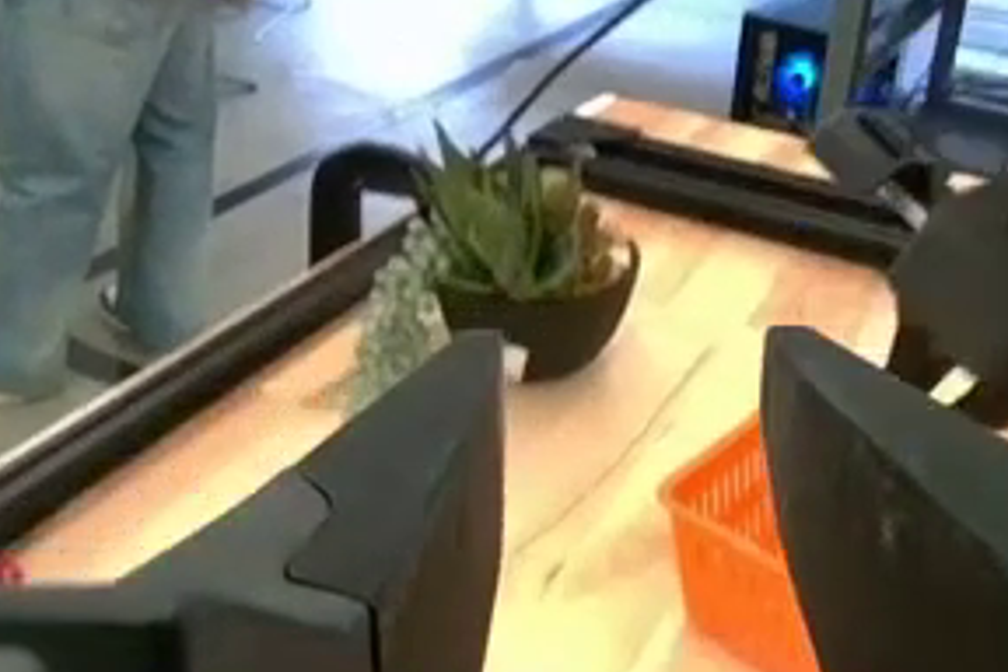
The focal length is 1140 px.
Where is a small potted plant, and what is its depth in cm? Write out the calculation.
Pixel: (530, 271)
Edges: (428, 232), (628, 299)
Apparent span = sqrt((628 - 428)^2 + (299 - 232)^2) = 211 px
Physical span ≈ 10.0 cm
Distance from the camera = focal length * physical span / apparent span = 1140 * 10.0 / 211 = 54.0 cm
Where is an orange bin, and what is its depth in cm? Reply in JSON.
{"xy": [740, 607], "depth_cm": 38.9}
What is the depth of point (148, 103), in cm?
172.4
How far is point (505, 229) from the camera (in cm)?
49.6
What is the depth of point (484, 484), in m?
0.085
